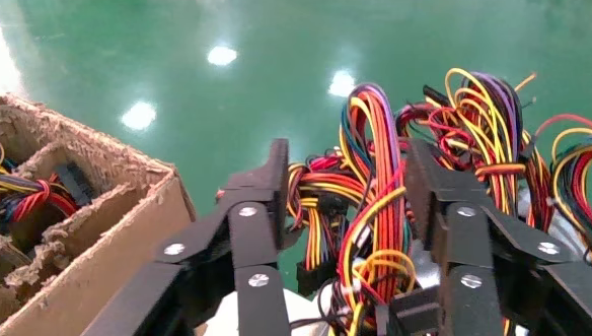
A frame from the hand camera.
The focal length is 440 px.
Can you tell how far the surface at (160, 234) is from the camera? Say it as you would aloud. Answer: Forty-two centimetres
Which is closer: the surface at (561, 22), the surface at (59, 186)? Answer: The surface at (59, 186)
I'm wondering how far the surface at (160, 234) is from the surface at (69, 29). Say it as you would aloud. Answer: Two hundred fifty-eight centimetres
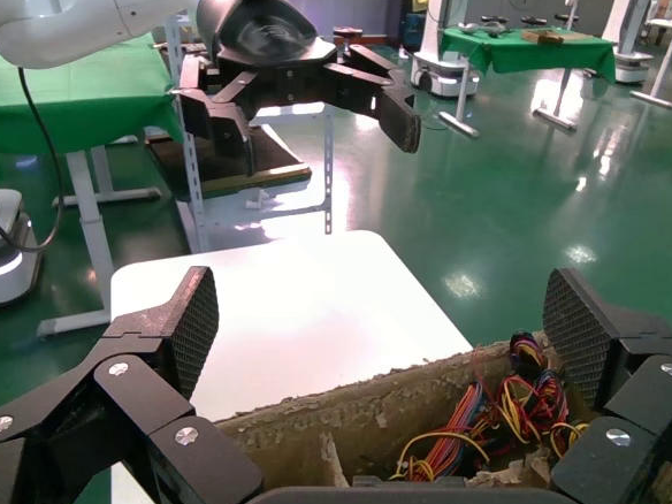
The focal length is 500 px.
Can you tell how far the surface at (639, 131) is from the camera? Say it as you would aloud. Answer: Three hundred seventy-eight centimetres
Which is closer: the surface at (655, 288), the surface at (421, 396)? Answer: The surface at (421, 396)
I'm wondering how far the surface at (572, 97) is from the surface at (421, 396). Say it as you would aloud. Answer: Four hundred seventy-two centimetres
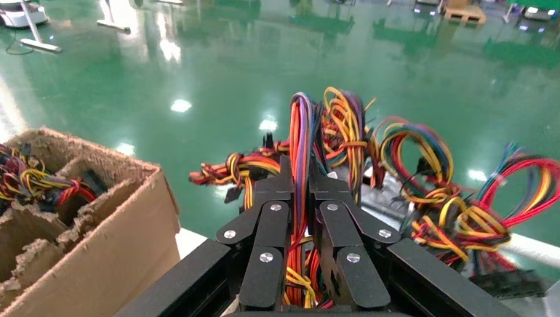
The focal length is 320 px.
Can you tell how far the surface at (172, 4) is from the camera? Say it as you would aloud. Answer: Four hundred sixty-four centimetres
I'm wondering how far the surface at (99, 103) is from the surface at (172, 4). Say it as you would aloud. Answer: Two hundred ninety-three centimetres
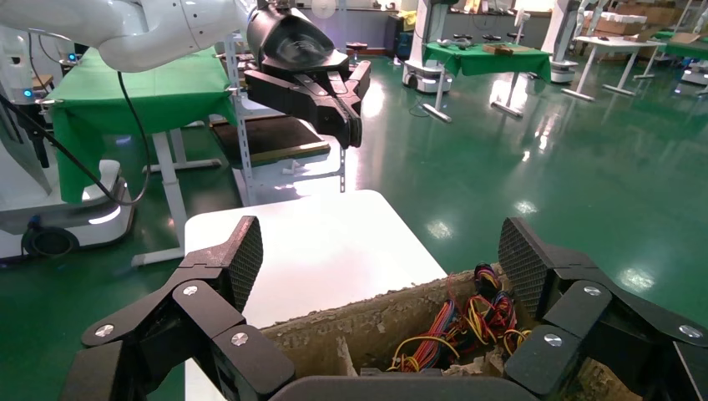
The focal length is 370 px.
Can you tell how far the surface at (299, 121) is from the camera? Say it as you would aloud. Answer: Two hundred sixteen centimetres
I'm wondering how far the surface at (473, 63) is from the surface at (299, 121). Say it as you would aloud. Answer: One hundred eighty-one centimetres
